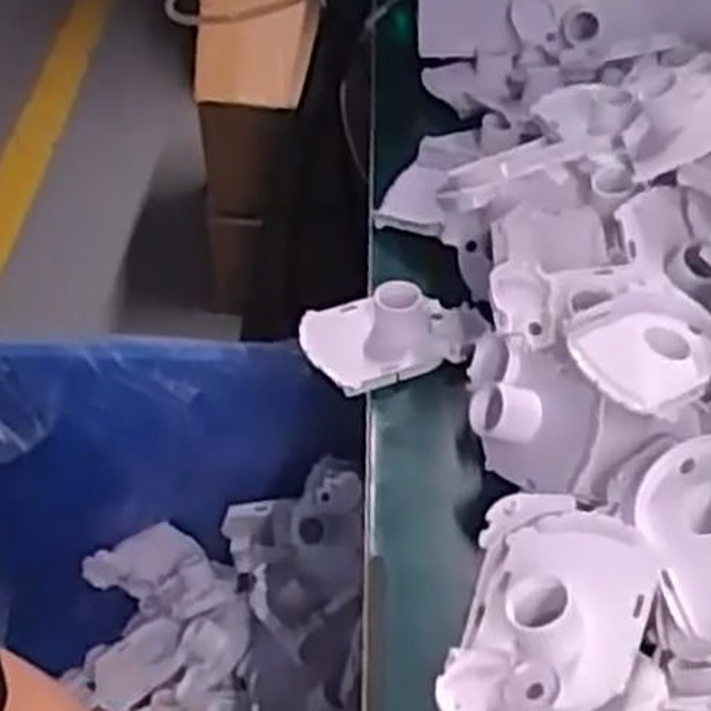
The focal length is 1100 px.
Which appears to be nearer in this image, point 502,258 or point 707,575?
point 707,575

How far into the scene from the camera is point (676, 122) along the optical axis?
2.073ft

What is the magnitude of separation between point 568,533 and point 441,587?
0.238 ft

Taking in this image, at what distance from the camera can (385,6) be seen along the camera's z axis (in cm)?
91.4

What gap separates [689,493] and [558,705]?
0.379 ft

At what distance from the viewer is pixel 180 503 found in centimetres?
90.3

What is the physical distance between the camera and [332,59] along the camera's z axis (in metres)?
1.085

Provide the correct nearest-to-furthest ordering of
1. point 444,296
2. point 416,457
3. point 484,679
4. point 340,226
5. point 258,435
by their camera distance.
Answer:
point 484,679
point 416,457
point 444,296
point 258,435
point 340,226

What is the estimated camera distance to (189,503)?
90.0 centimetres

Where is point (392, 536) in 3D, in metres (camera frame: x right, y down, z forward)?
(0.018, 0.089, 0.539)

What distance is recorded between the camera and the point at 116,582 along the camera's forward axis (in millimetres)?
956

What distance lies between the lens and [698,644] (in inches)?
17.05

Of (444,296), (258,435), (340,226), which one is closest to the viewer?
(444,296)

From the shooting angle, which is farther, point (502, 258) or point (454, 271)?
point (454, 271)

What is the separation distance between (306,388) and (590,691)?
0.441 metres

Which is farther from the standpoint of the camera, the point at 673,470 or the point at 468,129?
the point at 468,129

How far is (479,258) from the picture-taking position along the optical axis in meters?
0.659

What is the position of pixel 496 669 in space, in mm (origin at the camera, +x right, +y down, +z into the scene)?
(56, 124, 435)

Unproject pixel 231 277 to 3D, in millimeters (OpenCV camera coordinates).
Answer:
(-187, -119, 1667)

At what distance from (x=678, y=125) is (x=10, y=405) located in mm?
531

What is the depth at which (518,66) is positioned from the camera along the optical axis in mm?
838

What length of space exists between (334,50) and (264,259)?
1.820 feet

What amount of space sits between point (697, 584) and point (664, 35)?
18.01 inches
